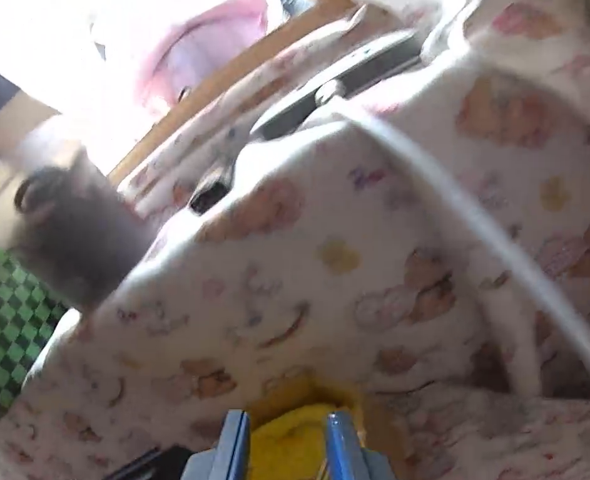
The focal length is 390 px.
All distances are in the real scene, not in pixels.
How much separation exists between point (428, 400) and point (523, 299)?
0.081 meters

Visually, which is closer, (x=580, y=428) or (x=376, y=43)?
(x=580, y=428)

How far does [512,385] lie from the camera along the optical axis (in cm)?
17.0

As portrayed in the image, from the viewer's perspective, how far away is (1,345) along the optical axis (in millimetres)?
231

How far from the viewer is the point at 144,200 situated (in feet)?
0.910

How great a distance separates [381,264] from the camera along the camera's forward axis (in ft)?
0.552

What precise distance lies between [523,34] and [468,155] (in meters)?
0.060

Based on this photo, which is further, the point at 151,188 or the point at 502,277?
the point at 151,188

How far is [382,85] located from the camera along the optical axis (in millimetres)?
153

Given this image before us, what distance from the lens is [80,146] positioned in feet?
0.680

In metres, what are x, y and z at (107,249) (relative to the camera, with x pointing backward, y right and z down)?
(-0.206, -0.109, 0.001)

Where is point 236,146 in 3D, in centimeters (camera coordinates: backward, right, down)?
(-25.2, -3.8, -6.3)

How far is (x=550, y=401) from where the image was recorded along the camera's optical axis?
6.04 inches

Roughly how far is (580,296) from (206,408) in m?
0.237

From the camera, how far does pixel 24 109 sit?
183 millimetres

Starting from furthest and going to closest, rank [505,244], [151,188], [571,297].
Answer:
[151,188] → [571,297] → [505,244]

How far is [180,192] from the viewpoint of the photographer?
0.880 ft

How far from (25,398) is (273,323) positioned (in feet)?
0.718

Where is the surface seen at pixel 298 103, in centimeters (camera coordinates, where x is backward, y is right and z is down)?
(-17.9, 0.2, -6.7)

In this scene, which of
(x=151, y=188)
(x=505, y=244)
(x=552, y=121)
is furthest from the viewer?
(x=151, y=188)

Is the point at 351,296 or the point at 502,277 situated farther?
the point at 351,296

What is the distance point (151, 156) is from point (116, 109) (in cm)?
10.8

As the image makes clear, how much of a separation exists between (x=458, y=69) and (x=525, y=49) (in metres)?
0.029
